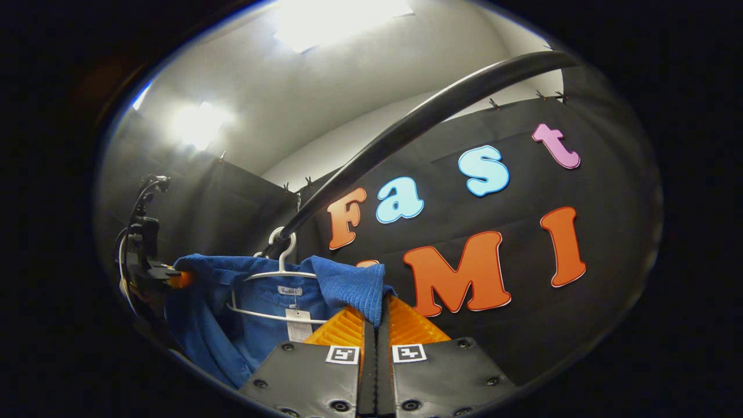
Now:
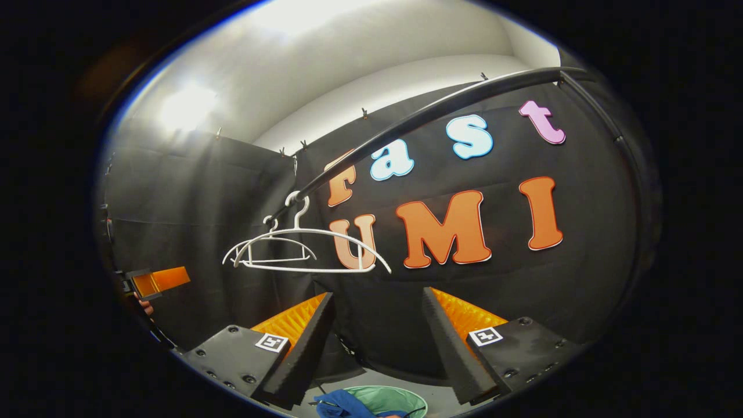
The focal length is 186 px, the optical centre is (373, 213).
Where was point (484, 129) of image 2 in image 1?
[498, 160]
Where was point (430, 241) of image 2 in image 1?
[442, 288]
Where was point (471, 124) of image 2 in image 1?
[484, 156]
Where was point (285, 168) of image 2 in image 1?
[287, 205]
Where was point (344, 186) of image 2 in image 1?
[347, 228]
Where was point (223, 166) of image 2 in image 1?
[223, 194]
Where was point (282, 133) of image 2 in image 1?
[289, 170]
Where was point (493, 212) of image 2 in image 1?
[513, 253]
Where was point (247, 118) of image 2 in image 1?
[253, 146]
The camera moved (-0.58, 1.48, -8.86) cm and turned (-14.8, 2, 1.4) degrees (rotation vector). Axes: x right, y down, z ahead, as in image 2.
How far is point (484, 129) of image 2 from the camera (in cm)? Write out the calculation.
In image 1: (498, 160)
Lens distortion: too large to triangulate
Depth: about 62.9 cm
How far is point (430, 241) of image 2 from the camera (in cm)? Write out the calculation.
In image 1: (442, 288)
Lens distortion: too large to triangulate
Depth: about 74.7 cm
